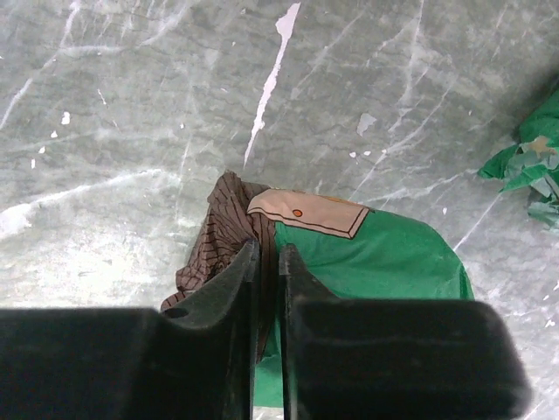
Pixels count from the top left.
distance camera to point (x=291, y=179) ... 9 in
estimated depth of point (x=13, y=306) ... 8 in
point (x=407, y=239) depth estimate ... 6 in
depth to point (x=190, y=82) ... 8 in
